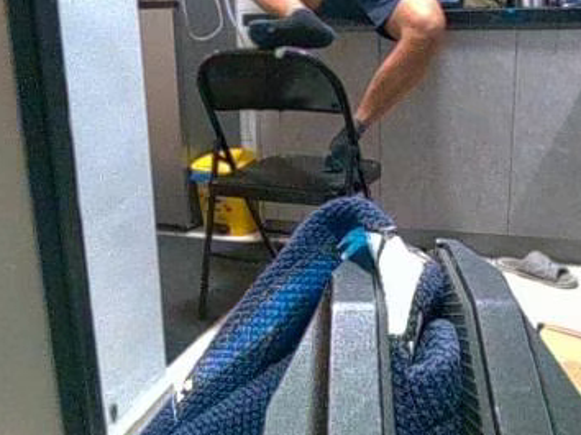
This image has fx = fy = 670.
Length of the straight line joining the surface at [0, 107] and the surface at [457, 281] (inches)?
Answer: ~38.1 inches
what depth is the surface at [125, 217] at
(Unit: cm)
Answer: Somewhere near 116.6 centimeters.
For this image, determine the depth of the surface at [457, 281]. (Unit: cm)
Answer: 9.4 centimeters, roughly.
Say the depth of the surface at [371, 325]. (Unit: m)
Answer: About 0.083 meters from the camera.
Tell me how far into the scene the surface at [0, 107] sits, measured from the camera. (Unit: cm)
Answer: I'd estimate 94.7 centimeters.
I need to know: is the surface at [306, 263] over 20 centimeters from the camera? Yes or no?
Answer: No
